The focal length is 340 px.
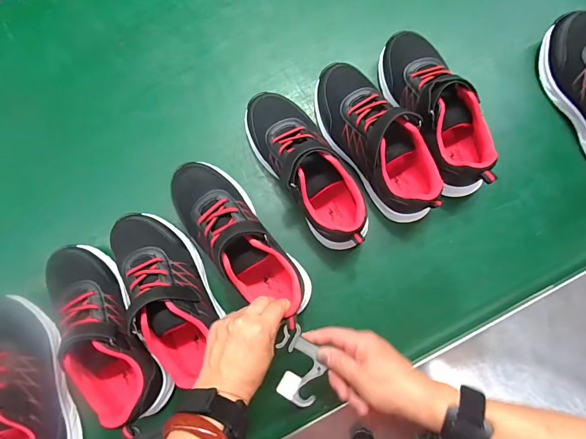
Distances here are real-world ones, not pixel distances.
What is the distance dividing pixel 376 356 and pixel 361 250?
6.54 inches

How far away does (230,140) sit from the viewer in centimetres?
51.1

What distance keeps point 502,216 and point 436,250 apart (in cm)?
10.1

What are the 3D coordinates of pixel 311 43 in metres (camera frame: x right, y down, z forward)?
(0.029, -0.272, 0.525)

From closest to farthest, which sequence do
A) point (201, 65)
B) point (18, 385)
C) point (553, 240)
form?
1. point (18, 385)
2. point (553, 240)
3. point (201, 65)

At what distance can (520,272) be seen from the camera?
1.458ft

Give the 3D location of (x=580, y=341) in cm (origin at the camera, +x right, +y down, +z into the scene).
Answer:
(36.0, 15.2, 42.2)

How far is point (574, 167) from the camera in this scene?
19.25 inches

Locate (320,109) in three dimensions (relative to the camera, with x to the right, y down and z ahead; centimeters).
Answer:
(3.9, -15.5, 48.0)

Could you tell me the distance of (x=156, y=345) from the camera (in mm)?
395

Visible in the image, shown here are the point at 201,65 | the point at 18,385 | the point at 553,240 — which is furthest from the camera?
the point at 201,65

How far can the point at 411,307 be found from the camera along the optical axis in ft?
1.491

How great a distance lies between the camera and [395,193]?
0.422 meters

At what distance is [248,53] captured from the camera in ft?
1.718

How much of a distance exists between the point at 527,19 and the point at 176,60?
558mm

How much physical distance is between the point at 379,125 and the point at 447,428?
315 millimetres

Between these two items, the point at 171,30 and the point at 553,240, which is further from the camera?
the point at 171,30

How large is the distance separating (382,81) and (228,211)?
0.974 ft

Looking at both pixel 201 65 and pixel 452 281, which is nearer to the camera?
pixel 452 281

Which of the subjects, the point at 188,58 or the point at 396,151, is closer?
the point at 396,151

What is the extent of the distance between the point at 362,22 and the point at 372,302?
424 mm

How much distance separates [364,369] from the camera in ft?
1.079

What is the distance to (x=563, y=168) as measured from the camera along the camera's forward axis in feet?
1.603
